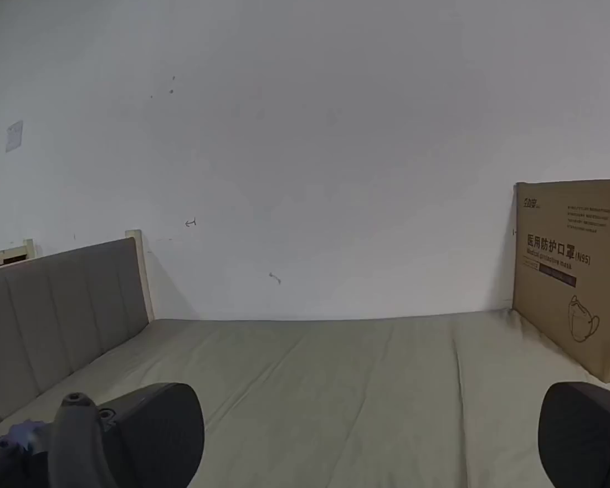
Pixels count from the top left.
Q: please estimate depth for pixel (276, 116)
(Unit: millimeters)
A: 1087
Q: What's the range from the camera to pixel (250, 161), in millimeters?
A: 1125
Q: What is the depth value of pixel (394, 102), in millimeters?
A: 1006
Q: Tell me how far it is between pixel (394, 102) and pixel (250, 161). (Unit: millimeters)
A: 555
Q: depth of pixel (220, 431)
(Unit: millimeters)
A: 559
